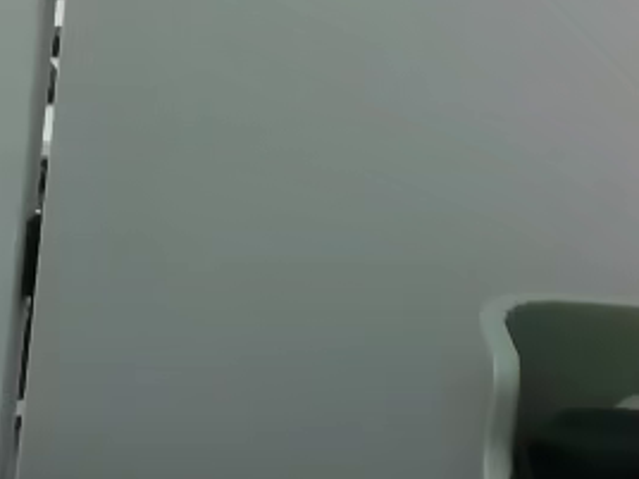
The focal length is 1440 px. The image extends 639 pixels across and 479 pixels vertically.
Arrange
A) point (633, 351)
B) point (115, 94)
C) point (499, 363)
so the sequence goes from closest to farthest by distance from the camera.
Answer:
point (499, 363) → point (633, 351) → point (115, 94)

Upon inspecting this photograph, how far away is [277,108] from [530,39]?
0.12m

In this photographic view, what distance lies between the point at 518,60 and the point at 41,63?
0.701 ft

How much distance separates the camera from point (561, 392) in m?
0.55

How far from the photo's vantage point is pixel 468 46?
65.0 centimetres

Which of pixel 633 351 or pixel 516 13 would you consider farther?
pixel 516 13

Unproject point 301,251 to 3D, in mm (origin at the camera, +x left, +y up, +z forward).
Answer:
(8, -6, 677)

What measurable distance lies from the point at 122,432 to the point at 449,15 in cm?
25.5

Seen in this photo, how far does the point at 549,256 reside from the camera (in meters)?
0.69

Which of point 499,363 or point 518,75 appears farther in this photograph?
point 518,75

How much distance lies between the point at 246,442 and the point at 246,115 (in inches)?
6.55

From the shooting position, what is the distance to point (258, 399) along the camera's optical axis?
0.70 m

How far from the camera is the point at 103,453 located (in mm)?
706

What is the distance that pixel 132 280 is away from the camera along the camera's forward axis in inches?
26.59

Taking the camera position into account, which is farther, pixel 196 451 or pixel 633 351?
pixel 196 451

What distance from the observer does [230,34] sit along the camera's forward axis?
25.14 inches

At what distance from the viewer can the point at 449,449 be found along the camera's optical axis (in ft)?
2.36

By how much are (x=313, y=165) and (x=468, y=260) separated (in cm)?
8.8

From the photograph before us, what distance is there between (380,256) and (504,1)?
130 mm

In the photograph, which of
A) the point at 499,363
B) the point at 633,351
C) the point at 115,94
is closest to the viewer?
the point at 499,363

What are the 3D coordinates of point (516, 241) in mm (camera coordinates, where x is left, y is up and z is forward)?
(-92, -1, 685)

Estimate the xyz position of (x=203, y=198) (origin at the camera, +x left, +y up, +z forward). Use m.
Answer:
(0.053, 0.019, 0.664)

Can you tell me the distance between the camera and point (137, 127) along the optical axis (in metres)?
0.65
